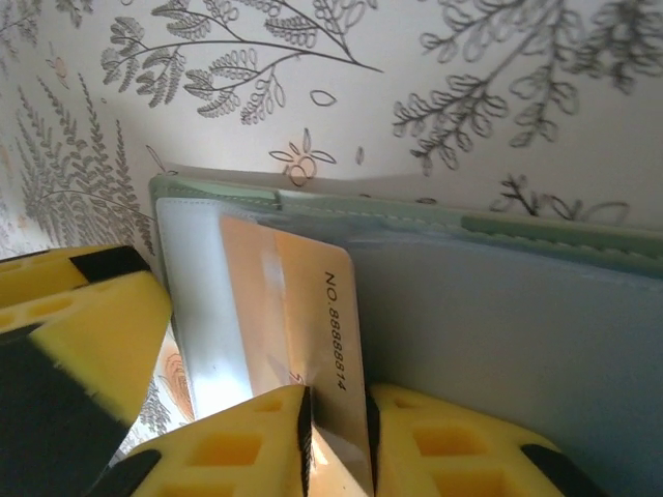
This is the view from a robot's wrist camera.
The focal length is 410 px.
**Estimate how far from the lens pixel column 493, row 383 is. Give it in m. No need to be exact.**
0.07

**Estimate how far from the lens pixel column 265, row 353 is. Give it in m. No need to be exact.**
0.11

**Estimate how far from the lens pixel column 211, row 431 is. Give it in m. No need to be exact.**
0.07

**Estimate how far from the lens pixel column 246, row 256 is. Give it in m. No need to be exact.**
0.11

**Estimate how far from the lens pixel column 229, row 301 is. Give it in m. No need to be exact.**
0.12

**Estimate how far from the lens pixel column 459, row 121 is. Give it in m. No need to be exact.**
0.07

